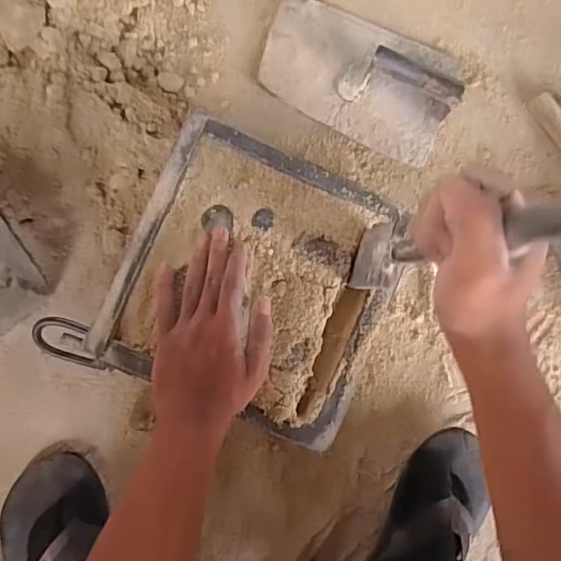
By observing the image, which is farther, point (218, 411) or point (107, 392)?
point (107, 392)

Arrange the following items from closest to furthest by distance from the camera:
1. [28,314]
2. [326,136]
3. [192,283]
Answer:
[192,283] < [28,314] < [326,136]

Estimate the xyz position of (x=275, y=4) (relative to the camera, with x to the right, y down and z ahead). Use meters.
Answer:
(-0.005, -0.320, 0.632)

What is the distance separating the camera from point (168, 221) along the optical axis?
47.1 cm

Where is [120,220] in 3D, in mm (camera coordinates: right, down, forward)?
(-176, -64, 583)

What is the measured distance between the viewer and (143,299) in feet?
1.523

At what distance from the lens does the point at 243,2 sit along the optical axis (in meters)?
0.629

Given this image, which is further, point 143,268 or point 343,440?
point 343,440

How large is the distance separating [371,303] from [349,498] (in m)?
0.251

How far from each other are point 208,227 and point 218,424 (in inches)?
6.94

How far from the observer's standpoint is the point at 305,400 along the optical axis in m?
0.477

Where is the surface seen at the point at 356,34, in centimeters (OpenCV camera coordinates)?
(8.9, -28.5, 62.7)

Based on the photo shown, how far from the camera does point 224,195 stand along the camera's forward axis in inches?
18.89

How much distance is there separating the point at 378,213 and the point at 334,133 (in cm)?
17.2

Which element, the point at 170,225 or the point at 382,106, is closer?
the point at 170,225

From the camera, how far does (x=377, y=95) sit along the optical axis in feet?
2.030

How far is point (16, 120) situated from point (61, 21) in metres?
0.110

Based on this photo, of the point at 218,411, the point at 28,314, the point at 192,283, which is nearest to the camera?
the point at 218,411

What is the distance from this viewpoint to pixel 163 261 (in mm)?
465

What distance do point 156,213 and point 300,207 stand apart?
130 mm

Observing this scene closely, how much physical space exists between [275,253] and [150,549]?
270 millimetres

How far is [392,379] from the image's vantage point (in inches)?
23.46

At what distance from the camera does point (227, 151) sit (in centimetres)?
48.3
